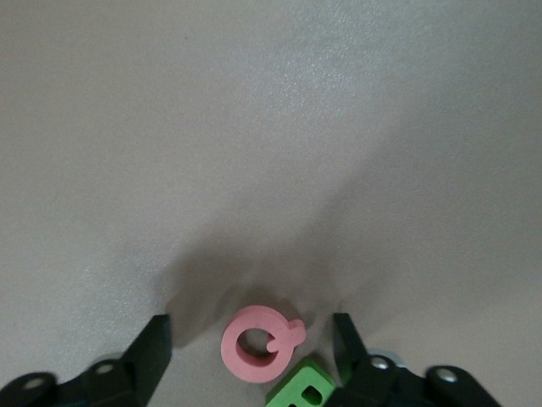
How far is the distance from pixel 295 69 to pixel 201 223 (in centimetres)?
8.1

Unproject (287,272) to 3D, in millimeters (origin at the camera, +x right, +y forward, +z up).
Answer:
(7, 151, -31)

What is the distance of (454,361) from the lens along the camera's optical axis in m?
0.151

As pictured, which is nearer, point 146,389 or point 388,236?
point 146,389

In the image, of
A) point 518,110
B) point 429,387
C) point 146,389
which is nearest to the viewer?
point 429,387

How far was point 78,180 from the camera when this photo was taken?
150 mm

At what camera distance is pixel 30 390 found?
0.096 metres

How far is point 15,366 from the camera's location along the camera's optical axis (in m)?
0.156

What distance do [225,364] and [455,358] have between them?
0.106 m

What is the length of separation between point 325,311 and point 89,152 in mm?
131

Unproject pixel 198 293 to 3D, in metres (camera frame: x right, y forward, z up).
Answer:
(-0.035, 0.152, -0.041)

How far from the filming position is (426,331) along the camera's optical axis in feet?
0.495

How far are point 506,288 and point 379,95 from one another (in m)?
0.106

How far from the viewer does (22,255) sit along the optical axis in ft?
0.503

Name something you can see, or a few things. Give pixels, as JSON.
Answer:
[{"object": "pink Q-like ring", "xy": [258, 344]}]

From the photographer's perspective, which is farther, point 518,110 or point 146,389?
point 518,110

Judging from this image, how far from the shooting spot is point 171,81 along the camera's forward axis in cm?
14.7

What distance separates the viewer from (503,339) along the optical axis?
0.150 meters
